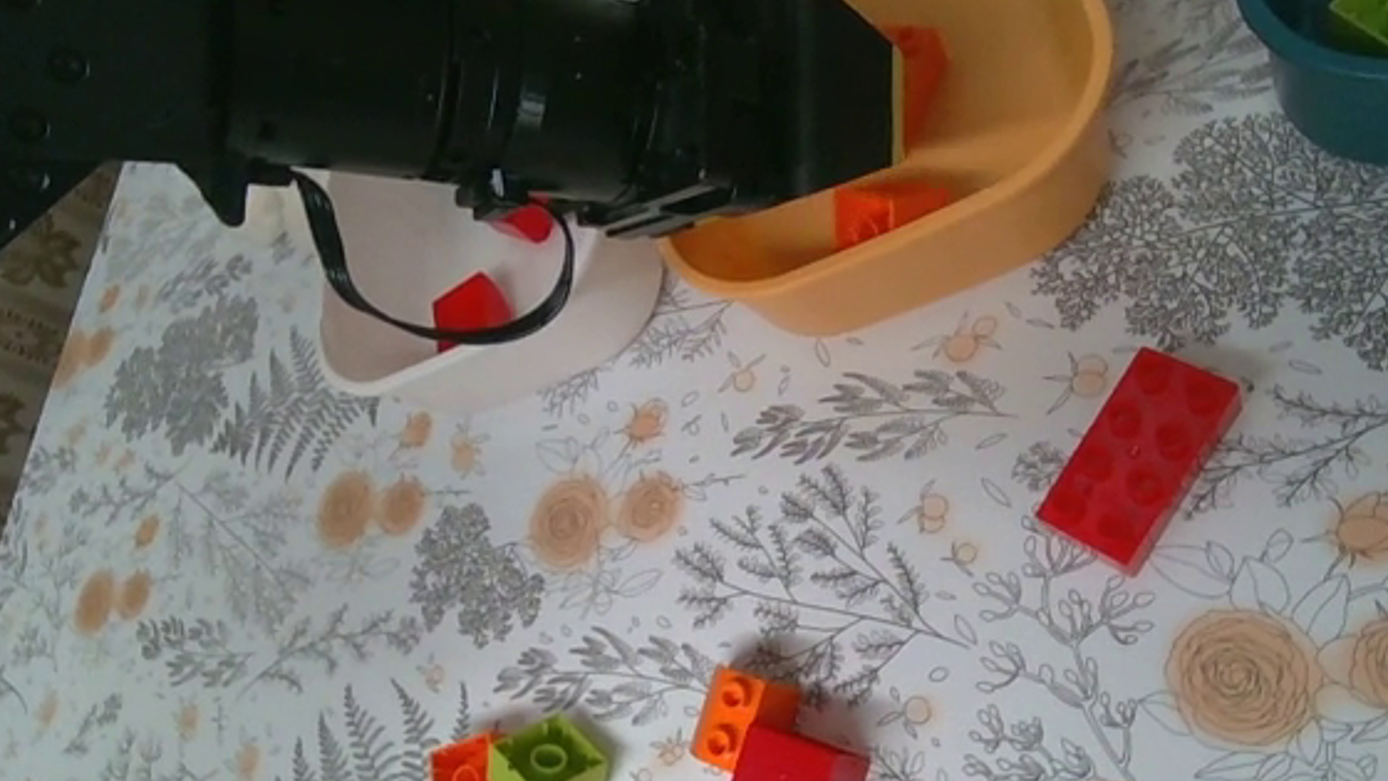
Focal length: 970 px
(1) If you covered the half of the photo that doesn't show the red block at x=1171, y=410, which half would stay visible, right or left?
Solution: Right.
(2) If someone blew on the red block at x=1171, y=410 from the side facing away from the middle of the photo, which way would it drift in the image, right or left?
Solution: Left.
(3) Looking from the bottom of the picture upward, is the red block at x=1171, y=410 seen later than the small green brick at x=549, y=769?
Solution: Yes.
